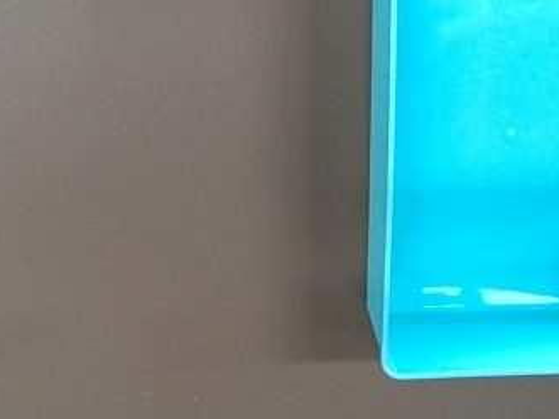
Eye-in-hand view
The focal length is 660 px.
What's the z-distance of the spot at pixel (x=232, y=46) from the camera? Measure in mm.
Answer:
Close to 512 millimeters.
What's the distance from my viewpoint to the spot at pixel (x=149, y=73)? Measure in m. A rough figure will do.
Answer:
0.51 meters from the camera.
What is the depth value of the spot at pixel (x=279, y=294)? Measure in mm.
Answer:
About 559 millimeters from the camera.
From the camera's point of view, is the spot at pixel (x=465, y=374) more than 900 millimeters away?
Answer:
no
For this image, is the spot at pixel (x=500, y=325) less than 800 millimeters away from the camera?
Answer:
yes
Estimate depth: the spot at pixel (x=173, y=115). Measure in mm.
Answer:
I'd estimate 520 millimeters.
